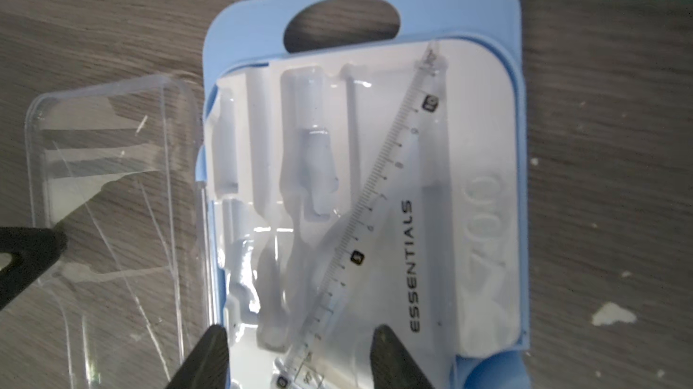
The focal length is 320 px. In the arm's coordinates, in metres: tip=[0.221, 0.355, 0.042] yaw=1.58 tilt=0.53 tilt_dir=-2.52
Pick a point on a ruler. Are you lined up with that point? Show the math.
Ruler: pixel (298, 379)
Where the gripper would land: (322, 322)
Offset right in the image: about -0.009 m
Offset up in the image: about -0.020 m
Image right, in the arm's axes = (cos(yaw), sin(yaw)) = (cos(1.58), sin(1.58)) = (-0.009, 1.000)
Image up, in the arm's axes = (-sin(yaw), cos(yaw)) = (-1.000, -0.009)
Move = offset right * image right + offset up * image up = -0.009 * (-0.009, 1.000) + (-0.020) * (-1.000, -0.009) = (0.020, -0.009) m
New position = tip + move = (0.221, 0.355) + (0.020, -0.009) = (0.241, 0.346) m
Length of the move = sqrt(0.020^2 + (-0.009)^2) = 0.022 m
Lined up (within 0.02 m)? 0.022 >= 0.02, so no
